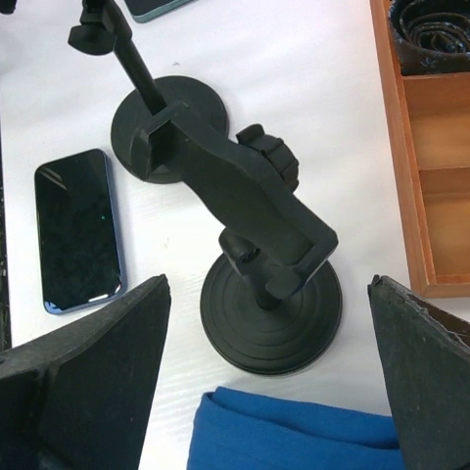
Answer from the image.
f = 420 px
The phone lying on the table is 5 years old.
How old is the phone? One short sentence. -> The phone is 5 years old.
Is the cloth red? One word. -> No
By how much, and which way, is the phone stand at (258, 211) off to the side of the gripper? -> 0.4 cm to the left
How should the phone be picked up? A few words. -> Gently, by its side edges.
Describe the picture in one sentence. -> Black stands with round bases sit on a white table with a phone, a blue cloth and a wooden tray, seen between dark gripper fingers.
